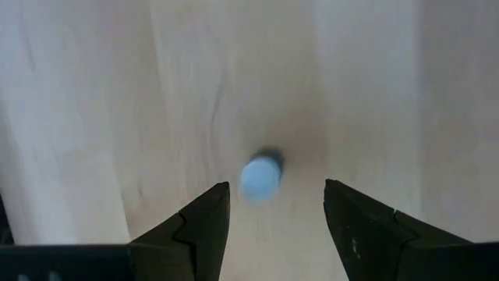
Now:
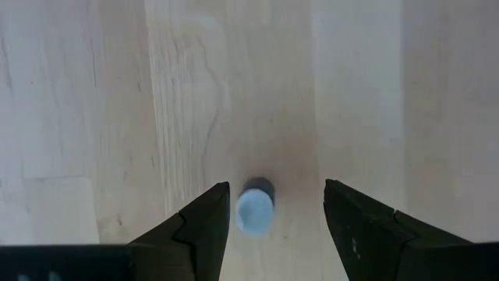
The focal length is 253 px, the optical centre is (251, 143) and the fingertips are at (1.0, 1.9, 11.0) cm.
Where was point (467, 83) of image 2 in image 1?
out of view
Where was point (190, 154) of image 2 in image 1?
[199, 129]
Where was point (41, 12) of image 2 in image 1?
out of view
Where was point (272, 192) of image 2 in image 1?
[280, 163]
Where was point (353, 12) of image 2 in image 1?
out of view
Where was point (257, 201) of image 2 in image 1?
[264, 171]
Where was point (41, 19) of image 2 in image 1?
out of view
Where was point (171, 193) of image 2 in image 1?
[184, 166]
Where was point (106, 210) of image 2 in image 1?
[128, 183]
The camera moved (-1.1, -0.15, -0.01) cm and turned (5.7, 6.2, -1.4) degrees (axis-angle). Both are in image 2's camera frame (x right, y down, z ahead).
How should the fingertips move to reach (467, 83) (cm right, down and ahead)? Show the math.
In image 1: out of view, so can't triangulate
Estimated depth ~ 11.9 cm
Right of the camera = (x - centre x) * depth / focal length = (467 - 251) * 11.9 / 253 = 10.2 cm
Down from the camera = (y - centre y) * depth / focal length = (83 - 143) * 11.9 / 253 = -2.8 cm
Offset = (right, down, depth) - fingertips = (10.2, -2.8, 11.9) - (1.0, 1.9, 11.0) = (9.2, -4.7, 0.9) cm
Is that point where the fingertips would close? no
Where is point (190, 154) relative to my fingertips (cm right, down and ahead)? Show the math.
In image 1: (199, 129)
Lens distortion: small
Corrected for the turn = (199, 129) rotated by (-5.7, -6.2, 1.4) degrees = (170, 153)
Shift in x = 170 - 190 = -20 px
Pixels from centre = 170 - 251 = -81 px
Depth = (focal length * move right - pixels from centre * move ahead) / shift = (253 * (-1.1) - (-81) * (-0.01)) / (-20) = (-278.3 - 0.81) / (-20) = -279.11 / (-20) = 14.0 cm
Right of the camera = (x - centre x) * depth / focal length = (190 - 251) * 14.0 / 253 = -3.4 cm
Down from the camera = (y - centre y) * depth / focal length = (154 - 143) * 14.0 / 253 = 0.6 cm
Offset = (right, down, depth) - fingertips = (-3.4, 0.6, 14.0) - (1.0, 1.9, 11.0) = (-4.4, -1.3, 3.0) cm
Is that point where the fingertips would close? no
